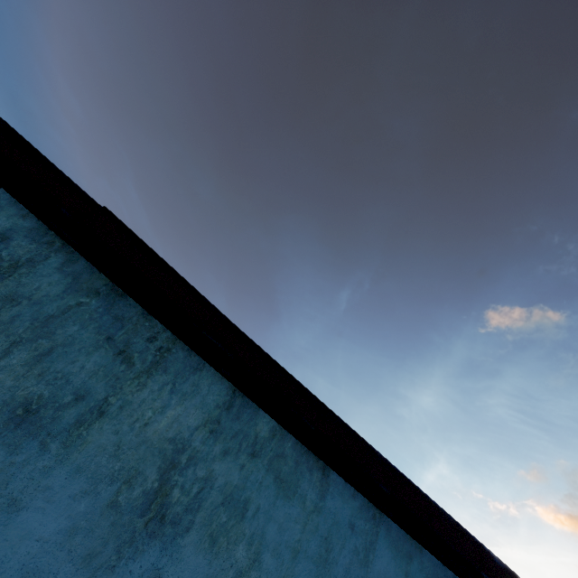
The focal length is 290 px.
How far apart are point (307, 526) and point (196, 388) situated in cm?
99

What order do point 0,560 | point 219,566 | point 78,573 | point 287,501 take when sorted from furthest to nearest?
point 287,501 → point 219,566 → point 78,573 → point 0,560

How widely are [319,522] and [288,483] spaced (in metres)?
0.28

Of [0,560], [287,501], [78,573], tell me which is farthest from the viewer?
[287,501]

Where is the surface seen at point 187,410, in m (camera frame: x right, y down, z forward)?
(-0.55, 0.65, 1.55)

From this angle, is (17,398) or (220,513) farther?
(220,513)

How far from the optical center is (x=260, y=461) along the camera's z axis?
5.37 feet

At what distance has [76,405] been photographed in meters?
1.33

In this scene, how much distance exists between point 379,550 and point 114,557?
4.87ft

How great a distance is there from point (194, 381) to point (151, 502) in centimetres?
56

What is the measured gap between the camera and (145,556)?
4.10 ft

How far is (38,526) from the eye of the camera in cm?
113

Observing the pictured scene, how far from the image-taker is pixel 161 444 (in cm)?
144

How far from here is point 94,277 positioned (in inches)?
62.6

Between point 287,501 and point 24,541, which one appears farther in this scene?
point 287,501

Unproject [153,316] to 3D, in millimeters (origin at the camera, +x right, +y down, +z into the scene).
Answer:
(-778, 158, 1655)

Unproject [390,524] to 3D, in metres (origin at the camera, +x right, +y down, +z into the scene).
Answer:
(0.66, 1.53, 1.87)

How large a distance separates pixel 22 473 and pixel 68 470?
15cm

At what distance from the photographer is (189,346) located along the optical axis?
1.67 metres

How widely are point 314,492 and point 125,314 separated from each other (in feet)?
4.94

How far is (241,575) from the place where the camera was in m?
1.39

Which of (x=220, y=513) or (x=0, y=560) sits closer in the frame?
(x=0, y=560)

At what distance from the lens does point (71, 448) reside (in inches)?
50.0
